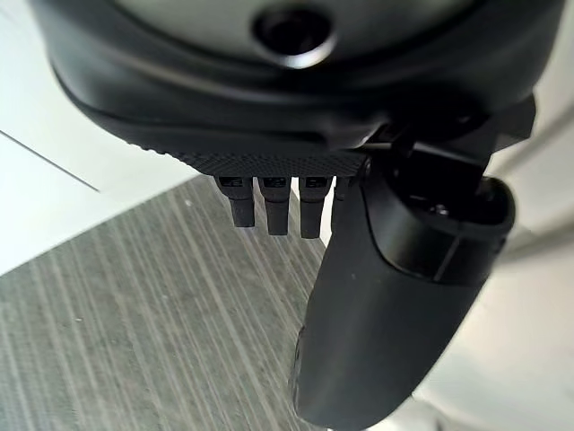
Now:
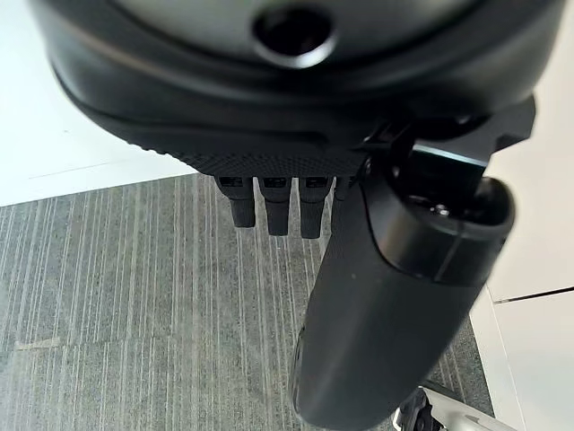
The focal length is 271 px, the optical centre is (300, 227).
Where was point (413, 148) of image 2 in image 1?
on the gripper
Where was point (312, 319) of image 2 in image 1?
on the gripper
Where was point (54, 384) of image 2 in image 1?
out of view
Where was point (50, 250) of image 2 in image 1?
out of view
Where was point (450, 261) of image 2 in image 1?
on the gripper
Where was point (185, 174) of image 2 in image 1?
[43, 251]
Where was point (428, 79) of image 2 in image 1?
on the gripper
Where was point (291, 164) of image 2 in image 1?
on the gripper
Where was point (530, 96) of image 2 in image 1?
on the gripper
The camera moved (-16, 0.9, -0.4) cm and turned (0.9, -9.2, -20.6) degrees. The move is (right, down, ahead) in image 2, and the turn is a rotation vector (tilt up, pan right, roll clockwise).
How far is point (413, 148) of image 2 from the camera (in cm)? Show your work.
In image 1: it moves with the camera, so can't triangulate
Depth by eye ≈ 5.4 cm
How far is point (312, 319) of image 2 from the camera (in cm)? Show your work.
In image 1: it moves with the camera, so can't triangulate
Depth by eye ≈ 8.6 cm
